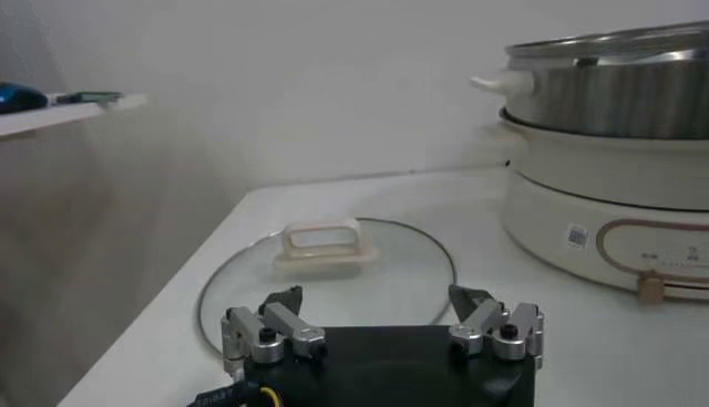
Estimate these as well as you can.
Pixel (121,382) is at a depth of 30.4cm.
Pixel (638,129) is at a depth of 27.1cm.
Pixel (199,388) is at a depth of 28.8cm.
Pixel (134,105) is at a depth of 55.1cm.
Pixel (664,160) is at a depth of 27.0cm.
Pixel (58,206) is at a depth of 77.2cm.
